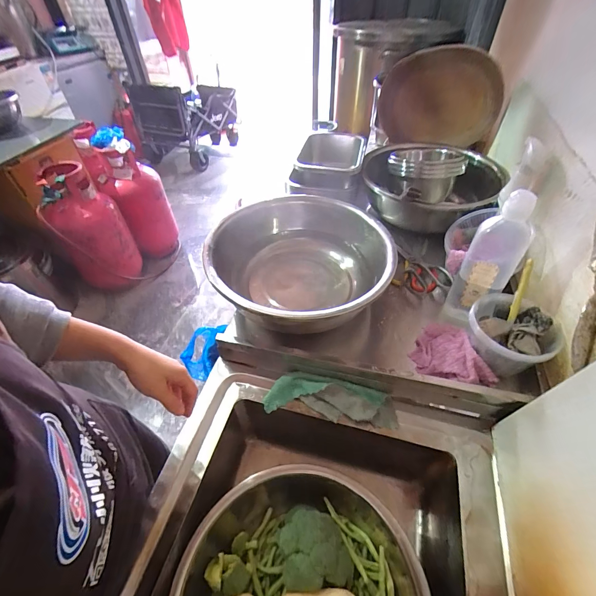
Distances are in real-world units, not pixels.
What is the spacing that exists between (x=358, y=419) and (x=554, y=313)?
39.3 cm

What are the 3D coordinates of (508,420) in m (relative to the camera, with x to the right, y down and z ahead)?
(0.351, 0.203, 0.533)

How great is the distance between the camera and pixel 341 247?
0.786 metres

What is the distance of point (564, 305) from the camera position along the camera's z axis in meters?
0.535

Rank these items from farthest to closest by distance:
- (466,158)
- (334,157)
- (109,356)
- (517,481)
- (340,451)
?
1. (334,157)
2. (466,158)
3. (340,451)
4. (517,481)
5. (109,356)

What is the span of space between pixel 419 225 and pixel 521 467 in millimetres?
587

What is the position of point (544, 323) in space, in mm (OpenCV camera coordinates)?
(414, 44, 539)

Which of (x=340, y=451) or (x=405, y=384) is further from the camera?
(x=340, y=451)

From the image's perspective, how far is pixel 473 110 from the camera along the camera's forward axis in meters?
1.011

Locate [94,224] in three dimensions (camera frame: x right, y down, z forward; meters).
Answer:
(-0.937, -0.341, 1.477)

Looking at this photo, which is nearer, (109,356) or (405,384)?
(109,356)

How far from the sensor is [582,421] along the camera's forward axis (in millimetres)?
405

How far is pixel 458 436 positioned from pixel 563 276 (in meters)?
0.330

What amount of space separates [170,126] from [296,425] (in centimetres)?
258.4

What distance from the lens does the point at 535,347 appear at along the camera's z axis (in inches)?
20.68

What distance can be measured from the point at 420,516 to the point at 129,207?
73.97 inches

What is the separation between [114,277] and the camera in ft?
5.536

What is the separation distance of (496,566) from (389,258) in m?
0.496

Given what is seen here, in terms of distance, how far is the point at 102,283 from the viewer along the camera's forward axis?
173.8 cm

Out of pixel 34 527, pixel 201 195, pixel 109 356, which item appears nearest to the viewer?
pixel 34 527

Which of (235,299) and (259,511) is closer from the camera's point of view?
(235,299)

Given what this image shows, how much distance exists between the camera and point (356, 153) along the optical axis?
3.482 feet

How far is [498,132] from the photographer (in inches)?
37.78
